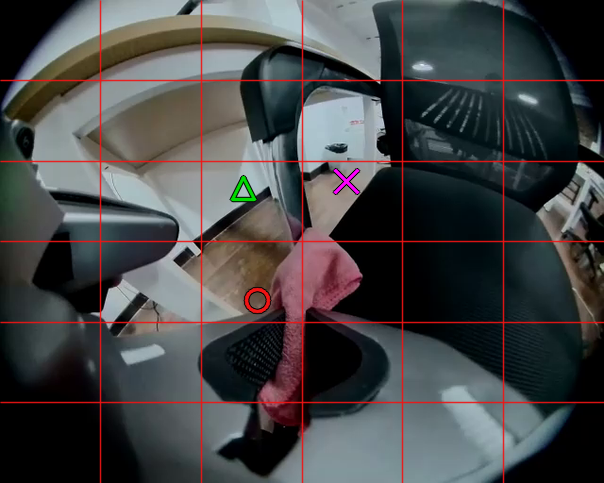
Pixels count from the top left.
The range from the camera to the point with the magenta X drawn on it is 130.7 cm.
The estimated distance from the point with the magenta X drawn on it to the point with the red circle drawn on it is 126.7 cm.
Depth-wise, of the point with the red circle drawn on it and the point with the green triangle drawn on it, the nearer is the point with the red circle drawn on it.
